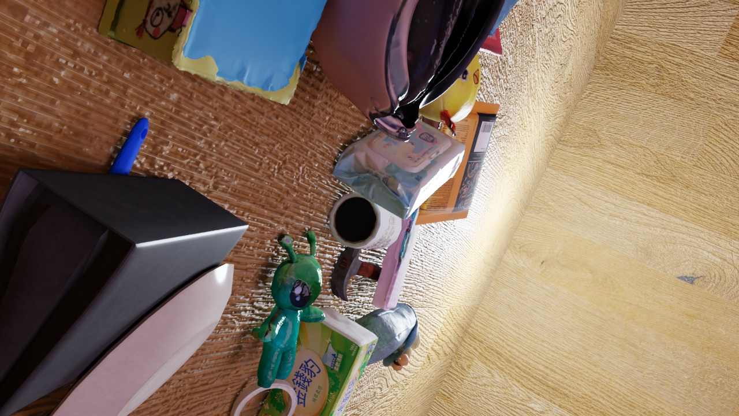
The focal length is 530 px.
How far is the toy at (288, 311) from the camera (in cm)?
65.0
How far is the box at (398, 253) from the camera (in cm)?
97.0
